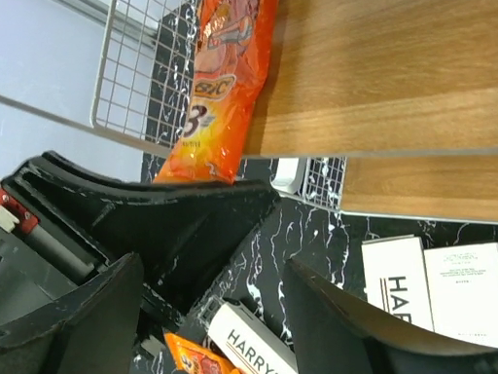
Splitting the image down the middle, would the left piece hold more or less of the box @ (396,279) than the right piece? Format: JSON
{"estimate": "less"}
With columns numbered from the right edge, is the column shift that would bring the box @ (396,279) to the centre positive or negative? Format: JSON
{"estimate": "positive"}
